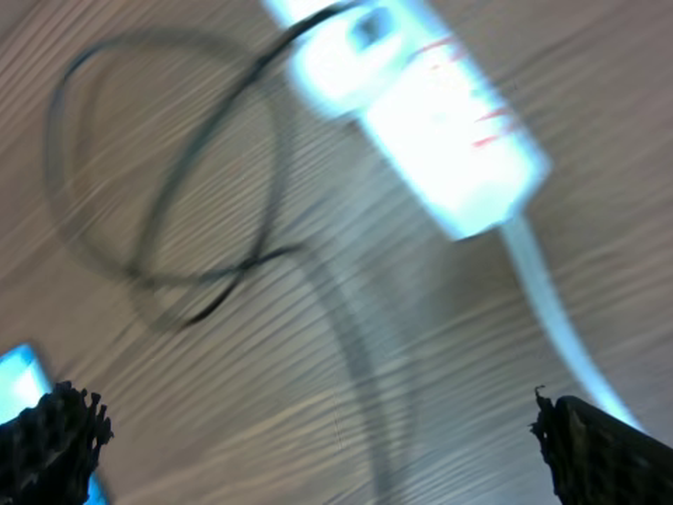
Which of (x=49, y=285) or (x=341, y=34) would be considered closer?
(x=341, y=34)

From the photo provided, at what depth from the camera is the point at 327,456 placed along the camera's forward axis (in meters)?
0.338

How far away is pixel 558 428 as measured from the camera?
0.302 ft

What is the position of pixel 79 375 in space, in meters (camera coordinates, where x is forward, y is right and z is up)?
(0.379, -0.217, -0.104)

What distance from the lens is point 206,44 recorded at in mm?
329

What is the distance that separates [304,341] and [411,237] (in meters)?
0.108

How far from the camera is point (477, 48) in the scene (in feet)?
0.954

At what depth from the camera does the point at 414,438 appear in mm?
323

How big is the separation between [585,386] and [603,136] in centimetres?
15.9

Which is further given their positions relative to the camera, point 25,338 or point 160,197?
point 25,338

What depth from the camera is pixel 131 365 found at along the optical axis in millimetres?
367

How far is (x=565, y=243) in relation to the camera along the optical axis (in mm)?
290

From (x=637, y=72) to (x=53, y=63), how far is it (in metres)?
0.419

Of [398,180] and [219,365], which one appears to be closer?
[398,180]

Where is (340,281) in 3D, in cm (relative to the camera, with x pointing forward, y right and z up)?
(32.4, 0.2, -2.0)

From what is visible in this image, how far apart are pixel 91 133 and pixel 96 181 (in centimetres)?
3.8

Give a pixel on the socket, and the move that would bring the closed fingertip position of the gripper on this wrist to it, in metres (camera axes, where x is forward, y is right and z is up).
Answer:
[431, 119], offset (0.182, 0.059, 0.115)

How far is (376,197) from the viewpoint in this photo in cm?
31.3
